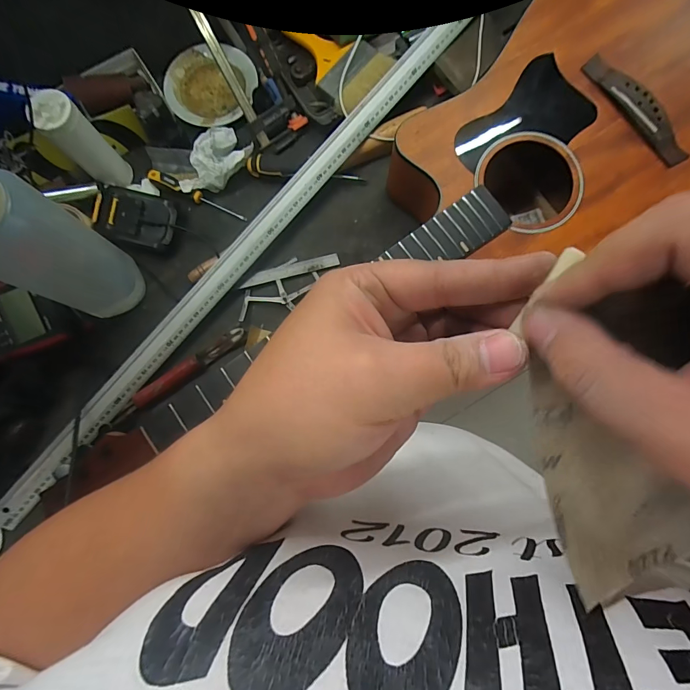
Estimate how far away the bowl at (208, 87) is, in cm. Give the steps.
Opposite edges: (163, 84), (258, 84)
Real size ≈ 14.0 cm
Apparent size = 258 - 163 = 95 px
Focal length ≈ 390 px
Depth = focal length × real size / apparent size = 390 × 14.0 / 95 = 57.5 cm
